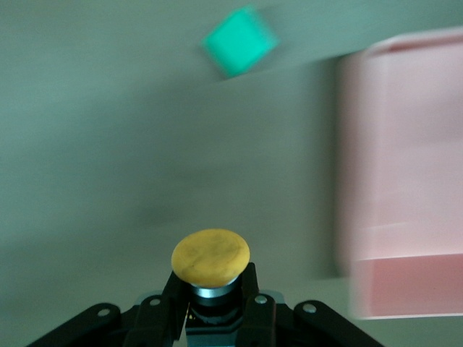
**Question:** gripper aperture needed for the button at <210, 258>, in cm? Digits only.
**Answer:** 4.4

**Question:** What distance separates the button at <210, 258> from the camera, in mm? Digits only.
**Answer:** 151

